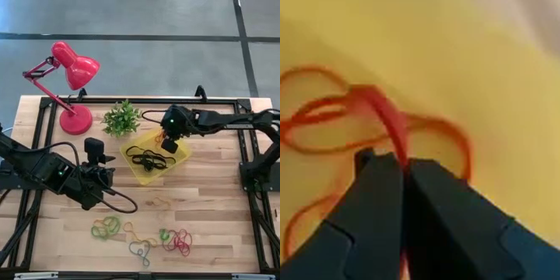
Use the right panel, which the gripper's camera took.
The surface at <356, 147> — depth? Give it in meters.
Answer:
0.191 m
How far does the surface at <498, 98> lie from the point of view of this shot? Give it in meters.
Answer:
0.208 m
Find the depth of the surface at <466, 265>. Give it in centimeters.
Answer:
6.8 cm
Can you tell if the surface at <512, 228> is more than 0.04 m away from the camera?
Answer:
yes
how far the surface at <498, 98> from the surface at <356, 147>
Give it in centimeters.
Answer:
5.6 cm
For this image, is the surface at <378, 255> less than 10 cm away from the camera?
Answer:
yes
